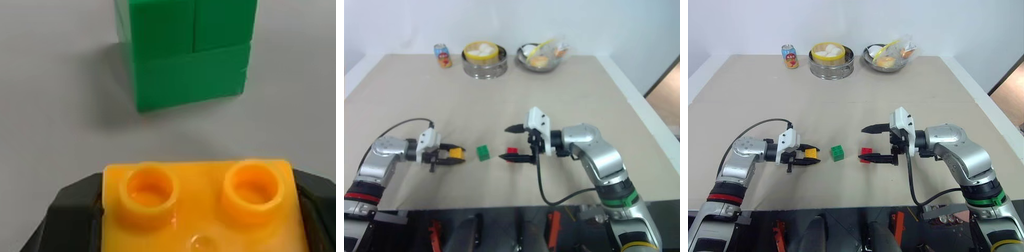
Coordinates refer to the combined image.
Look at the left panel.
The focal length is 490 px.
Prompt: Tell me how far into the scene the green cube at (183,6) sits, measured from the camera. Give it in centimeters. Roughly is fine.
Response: 11 centimeters.

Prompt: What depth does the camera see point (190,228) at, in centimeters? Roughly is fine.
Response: 8 centimeters.

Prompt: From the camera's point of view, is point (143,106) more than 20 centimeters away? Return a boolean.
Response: False

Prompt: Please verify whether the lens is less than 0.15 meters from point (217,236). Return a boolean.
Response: True

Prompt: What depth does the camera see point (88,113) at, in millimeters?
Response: 132 millimeters.

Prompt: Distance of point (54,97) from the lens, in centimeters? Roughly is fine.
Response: 14 centimeters.

